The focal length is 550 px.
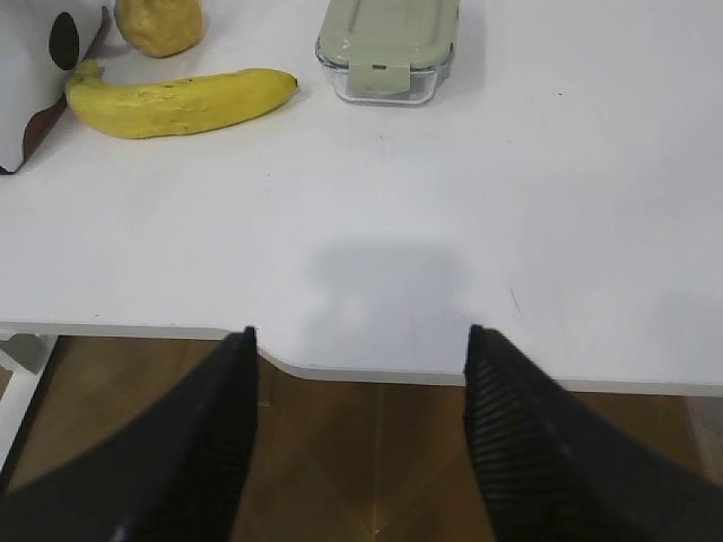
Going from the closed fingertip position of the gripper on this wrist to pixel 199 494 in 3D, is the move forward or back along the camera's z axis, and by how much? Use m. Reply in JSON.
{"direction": "back", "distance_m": 0.038}

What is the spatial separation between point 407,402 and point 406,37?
88.8cm

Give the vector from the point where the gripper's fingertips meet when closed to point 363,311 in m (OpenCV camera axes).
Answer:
(0.001, 0.013, 0.227)

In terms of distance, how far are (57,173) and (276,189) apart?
17.1cm

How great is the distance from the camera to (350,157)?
0.43 meters

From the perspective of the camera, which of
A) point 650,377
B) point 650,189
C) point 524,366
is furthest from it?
point 650,189

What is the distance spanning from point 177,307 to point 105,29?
0.33 meters

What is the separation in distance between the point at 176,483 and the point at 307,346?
0.27 metres

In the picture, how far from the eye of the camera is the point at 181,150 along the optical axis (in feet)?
1.43

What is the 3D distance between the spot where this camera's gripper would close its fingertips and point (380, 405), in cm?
107.6

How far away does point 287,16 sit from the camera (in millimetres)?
532

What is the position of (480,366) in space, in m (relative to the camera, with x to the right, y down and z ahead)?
(0.022, 0.022, 0.107)

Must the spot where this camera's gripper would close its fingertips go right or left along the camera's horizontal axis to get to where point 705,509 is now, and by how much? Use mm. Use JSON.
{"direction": "right", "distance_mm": 38}

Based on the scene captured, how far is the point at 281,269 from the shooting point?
37.0 cm

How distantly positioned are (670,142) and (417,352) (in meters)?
0.26

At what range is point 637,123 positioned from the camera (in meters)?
0.43

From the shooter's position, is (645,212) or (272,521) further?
(272,521)

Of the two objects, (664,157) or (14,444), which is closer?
(664,157)

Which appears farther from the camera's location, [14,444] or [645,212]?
[14,444]

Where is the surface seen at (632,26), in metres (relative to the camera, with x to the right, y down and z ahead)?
(0.240, -0.201, 0.502)

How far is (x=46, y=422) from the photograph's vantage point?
3.828 ft

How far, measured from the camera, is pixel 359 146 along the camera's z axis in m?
0.43

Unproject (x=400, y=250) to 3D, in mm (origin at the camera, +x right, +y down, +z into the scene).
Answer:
(25, 0, 374)

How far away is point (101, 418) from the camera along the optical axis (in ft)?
3.82

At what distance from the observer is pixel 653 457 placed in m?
0.07

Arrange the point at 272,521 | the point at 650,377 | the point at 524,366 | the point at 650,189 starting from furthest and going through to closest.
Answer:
the point at 272,521, the point at 650,189, the point at 650,377, the point at 524,366

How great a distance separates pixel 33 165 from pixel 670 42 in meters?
0.54
